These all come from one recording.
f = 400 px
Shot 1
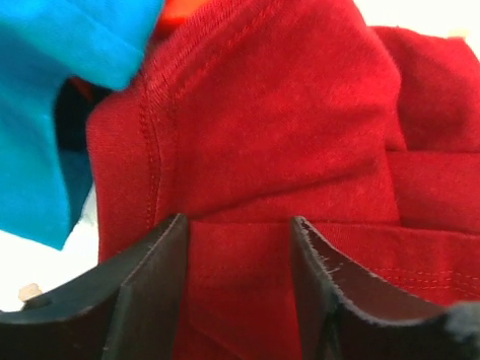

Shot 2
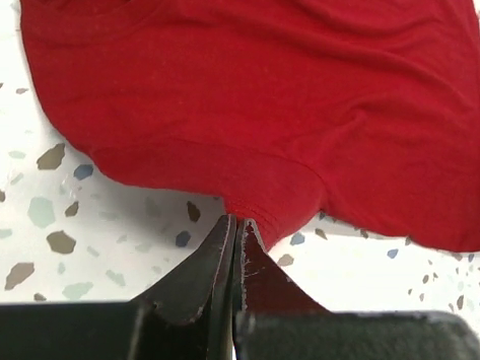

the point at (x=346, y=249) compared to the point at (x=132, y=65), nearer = The point at (x=132, y=65)
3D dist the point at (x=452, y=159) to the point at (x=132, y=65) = 422 millimeters
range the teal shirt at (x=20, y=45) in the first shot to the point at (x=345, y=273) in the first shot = 88 millimeters
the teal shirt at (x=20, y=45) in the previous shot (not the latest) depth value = 86 millimeters
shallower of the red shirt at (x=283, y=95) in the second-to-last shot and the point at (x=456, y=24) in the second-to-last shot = The red shirt at (x=283, y=95) in the second-to-last shot
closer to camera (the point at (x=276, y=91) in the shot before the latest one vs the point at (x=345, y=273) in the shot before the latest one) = The point at (x=345, y=273) in the shot before the latest one
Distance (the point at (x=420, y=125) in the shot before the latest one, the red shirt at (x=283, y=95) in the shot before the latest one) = 65 millimeters
